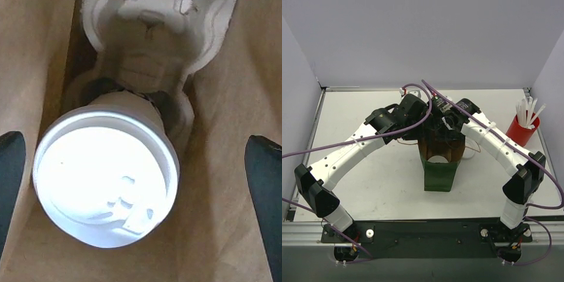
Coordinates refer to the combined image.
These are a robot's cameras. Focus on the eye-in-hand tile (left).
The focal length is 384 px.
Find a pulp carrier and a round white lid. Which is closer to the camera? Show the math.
Pulp carrier: pixel (159, 26), depth ≈ 29.7 cm
Round white lid: pixel (105, 177), depth ≈ 21.6 cm
Compare the depths: 21.6 < 29.7
Closer to the camera: round white lid
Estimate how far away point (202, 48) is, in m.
0.289
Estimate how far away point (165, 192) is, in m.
0.217
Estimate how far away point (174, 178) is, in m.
0.218
